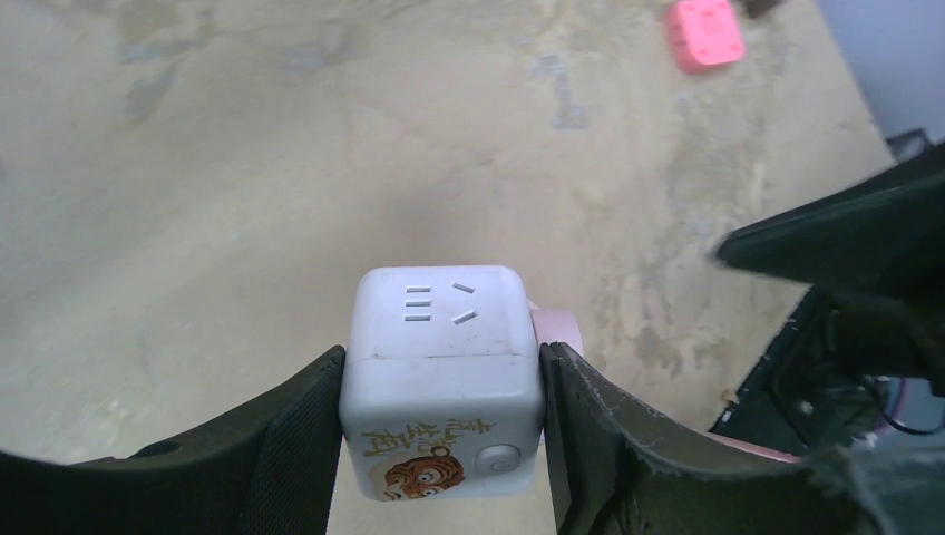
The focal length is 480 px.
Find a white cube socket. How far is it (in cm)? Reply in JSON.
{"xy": [441, 411], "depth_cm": 12.4}
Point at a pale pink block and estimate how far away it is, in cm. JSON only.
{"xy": [703, 32], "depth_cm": 37.5}
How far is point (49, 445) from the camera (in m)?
0.20
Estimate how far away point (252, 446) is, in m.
0.08
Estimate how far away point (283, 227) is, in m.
0.24
